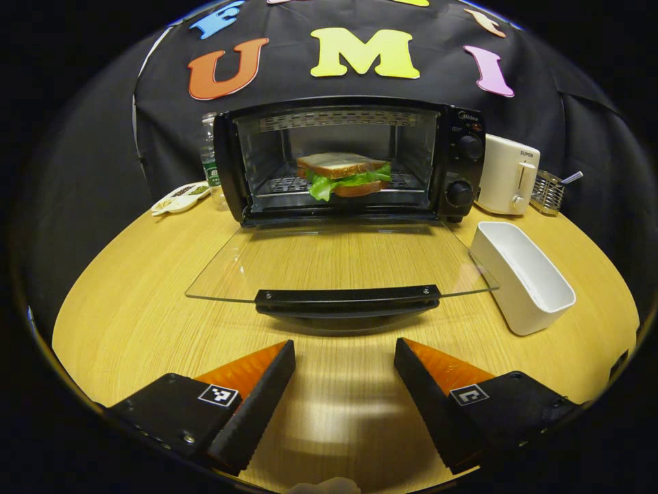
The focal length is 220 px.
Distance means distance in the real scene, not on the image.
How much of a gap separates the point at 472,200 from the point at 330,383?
29.1 cm

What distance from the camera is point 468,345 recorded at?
0.451 ft

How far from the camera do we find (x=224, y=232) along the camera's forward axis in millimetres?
322

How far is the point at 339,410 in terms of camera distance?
0.364 ft

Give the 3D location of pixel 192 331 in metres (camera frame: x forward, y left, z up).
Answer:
(0.172, 0.139, -0.094)

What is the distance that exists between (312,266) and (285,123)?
0.24m

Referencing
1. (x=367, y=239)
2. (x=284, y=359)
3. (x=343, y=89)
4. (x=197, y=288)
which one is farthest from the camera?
(x=343, y=89)

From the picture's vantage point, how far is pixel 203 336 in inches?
6.62

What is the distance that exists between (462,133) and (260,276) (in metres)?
0.31

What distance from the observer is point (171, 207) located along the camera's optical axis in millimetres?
397

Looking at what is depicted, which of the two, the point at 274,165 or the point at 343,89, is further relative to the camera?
the point at 343,89

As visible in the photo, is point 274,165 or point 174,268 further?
point 274,165

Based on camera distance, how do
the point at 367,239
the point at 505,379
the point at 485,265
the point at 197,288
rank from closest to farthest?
the point at 505,379 < the point at 485,265 < the point at 197,288 < the point at 367,239

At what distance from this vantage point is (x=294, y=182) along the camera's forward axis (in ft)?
1.14

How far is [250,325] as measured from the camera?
181mm

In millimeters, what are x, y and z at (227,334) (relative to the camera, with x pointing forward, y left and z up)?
(172, 96, -90)

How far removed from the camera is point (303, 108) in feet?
0.65

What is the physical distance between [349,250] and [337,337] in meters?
0.12

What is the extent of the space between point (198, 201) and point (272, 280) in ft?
1.23

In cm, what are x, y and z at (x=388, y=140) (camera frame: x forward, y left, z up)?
(39.3, -11.9, 25.3)

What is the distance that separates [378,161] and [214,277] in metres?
0.27

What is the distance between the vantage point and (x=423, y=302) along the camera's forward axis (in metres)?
0.15
